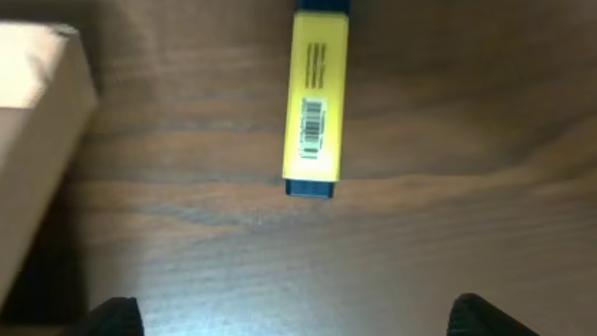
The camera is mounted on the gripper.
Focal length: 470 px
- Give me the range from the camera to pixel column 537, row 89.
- Approx. 22.4 cm.
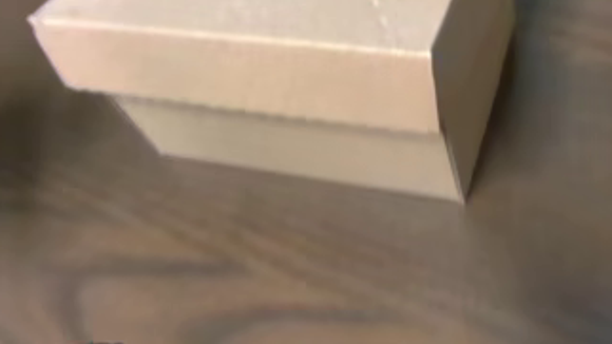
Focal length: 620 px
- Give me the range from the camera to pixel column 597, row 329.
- Approx. 25.1 cm.
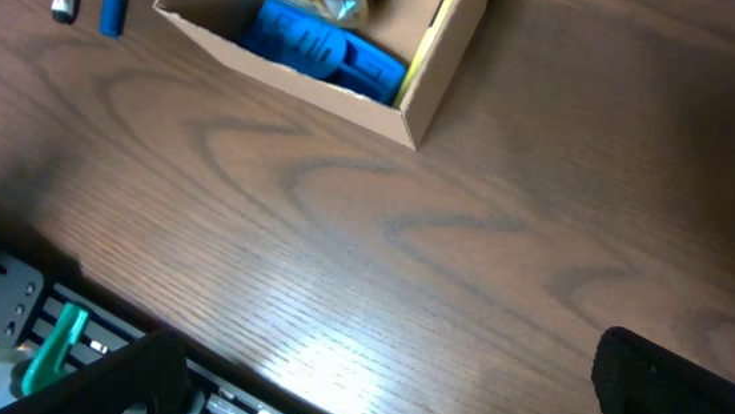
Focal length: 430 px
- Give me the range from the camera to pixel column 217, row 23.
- Approx. 35.4 cm.
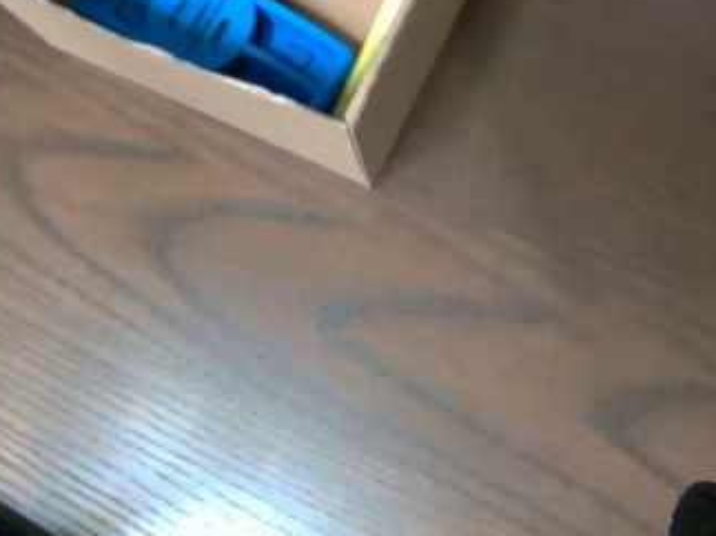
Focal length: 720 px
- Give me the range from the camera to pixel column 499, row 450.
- Approx. 33.4 cm.
